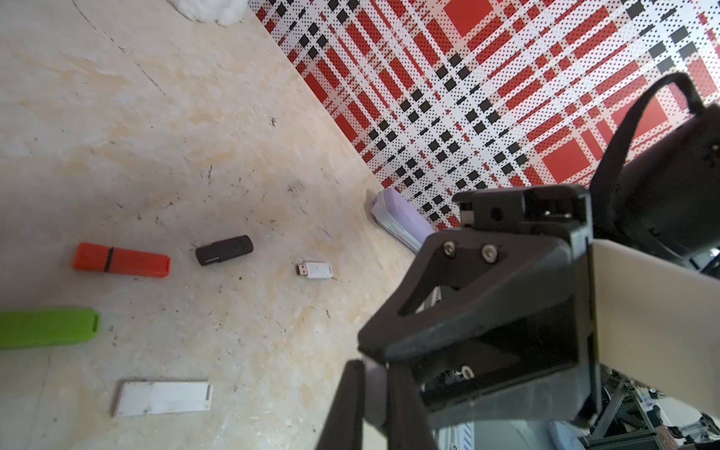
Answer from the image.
distance the small white drive seen at 315,270 to the green drive seen at 25,330 (centimetres) ... 23.7
the black drive seen at 223,249 observed depth (centimetres) ... 29.4
point 568,158 → point 75,180 length (centimetres) ... 77.3
the orange drive seen at 121,262 distance to camera (centimetres) ... 22.9
depth of the green drive seen at 25,330 (centimetres) ... 18.2
the small white drive seen at 315,270 range from camera (centimetres) ... 37.6
